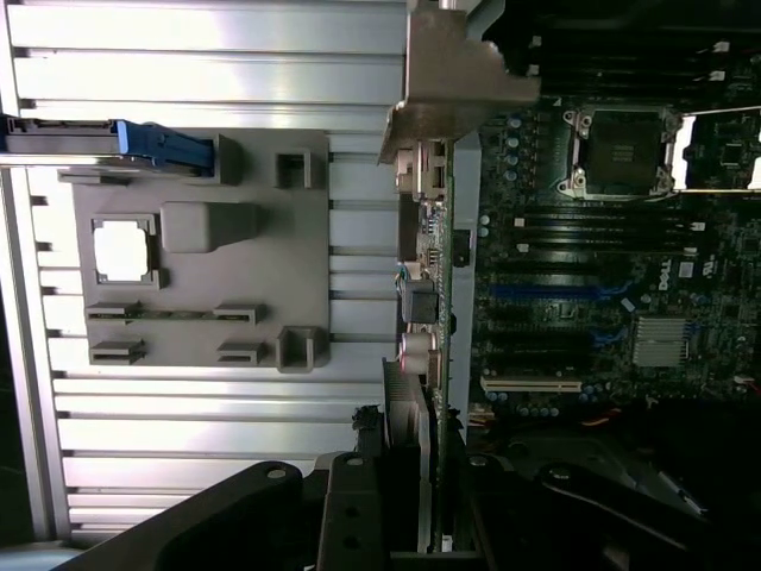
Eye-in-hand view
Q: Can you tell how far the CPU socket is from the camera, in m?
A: 0.377 m.
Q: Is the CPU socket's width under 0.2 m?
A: Yep.
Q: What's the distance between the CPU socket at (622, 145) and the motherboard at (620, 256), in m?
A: 0.091 m.
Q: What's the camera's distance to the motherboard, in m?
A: 0.395 m.
